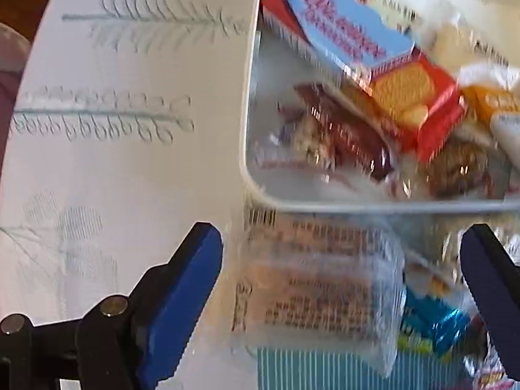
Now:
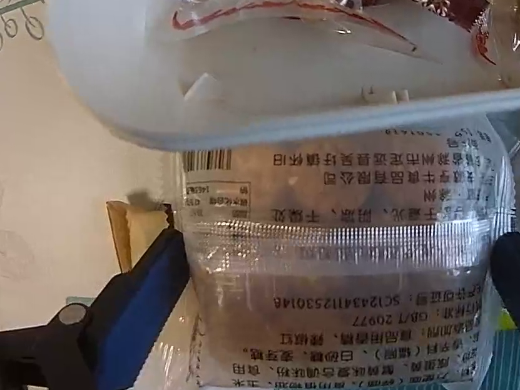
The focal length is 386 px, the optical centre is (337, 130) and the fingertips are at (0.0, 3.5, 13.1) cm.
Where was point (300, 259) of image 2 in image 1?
[301, 263]
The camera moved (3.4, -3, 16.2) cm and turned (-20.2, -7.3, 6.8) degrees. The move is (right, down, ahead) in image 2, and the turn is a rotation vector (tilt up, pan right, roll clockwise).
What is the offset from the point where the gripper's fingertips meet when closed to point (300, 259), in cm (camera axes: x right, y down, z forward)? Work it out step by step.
In image 1: (301, 263)
Lens distortion: too large to triangulate
Depth by eye ≈ 9.2 cm
Right of the camera = (x - centre x) · depth / focal length = (300 - 337) · 9.2 / 386 = -0.9 cm
Down from the camera = (y - centre y) · depth / focal length = (259 - 130) · 9.2 / 386 = 3.1 cm
Offset = (right, down, depth) - fingertips = (-0.9, 3.1, 9.2) - (0.0, 3.5, 13.1) = (-0.9, -0.4, -3.9) cm
Would closing now pinch that exact spot? maybe
